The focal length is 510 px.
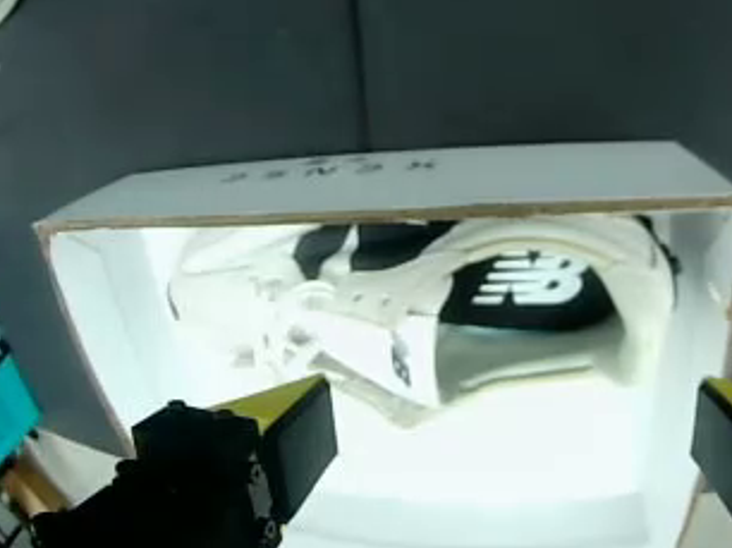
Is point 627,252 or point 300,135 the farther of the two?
point 300,135

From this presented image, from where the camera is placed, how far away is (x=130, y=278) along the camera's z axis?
351 millimetres

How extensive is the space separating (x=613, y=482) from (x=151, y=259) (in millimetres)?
394

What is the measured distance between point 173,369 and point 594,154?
35.2cm

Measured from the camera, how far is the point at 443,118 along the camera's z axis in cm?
26.4

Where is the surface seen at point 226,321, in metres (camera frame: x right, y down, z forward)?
(-0.077, 0.027, 0.267)

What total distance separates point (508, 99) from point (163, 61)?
23.0 cm

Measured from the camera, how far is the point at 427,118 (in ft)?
0.88

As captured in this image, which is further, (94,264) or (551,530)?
(551,530)

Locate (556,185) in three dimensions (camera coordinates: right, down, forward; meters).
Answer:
(0.074, -0.034, 0.185)

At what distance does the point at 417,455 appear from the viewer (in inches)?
14.82

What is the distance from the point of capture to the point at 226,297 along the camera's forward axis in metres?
0.26

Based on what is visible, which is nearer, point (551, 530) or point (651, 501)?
point (651, 501)

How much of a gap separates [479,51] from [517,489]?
1.060 feet

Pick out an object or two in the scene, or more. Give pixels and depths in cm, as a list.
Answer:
- white shoebox (400, 185): 21.4 cm

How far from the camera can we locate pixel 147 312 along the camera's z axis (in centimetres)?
36.8

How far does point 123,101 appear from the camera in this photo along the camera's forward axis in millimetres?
327

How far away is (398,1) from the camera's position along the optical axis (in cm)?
24.4
